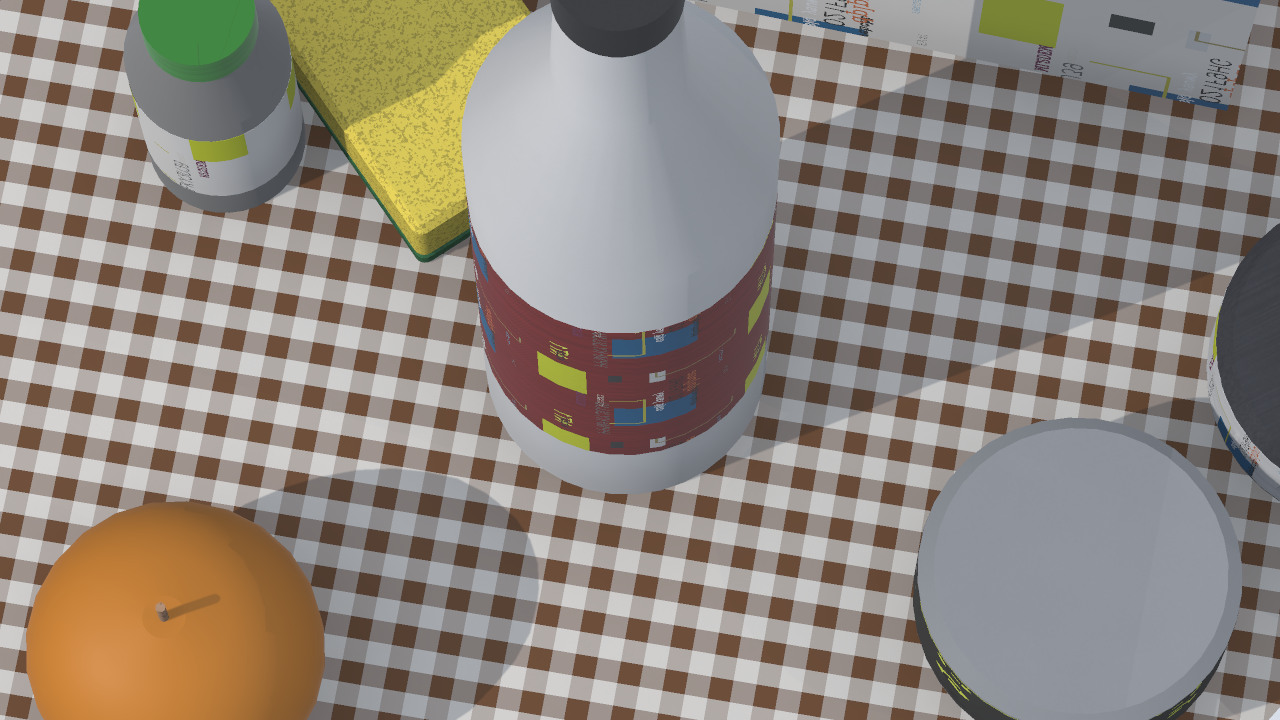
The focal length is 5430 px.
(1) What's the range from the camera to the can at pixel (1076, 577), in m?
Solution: 1.42 m
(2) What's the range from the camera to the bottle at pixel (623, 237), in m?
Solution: 1.27 m
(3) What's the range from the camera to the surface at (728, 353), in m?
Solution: 1.37 m
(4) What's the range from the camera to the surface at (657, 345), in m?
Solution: 1.33 m
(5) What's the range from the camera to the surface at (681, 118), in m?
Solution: 1.25 m
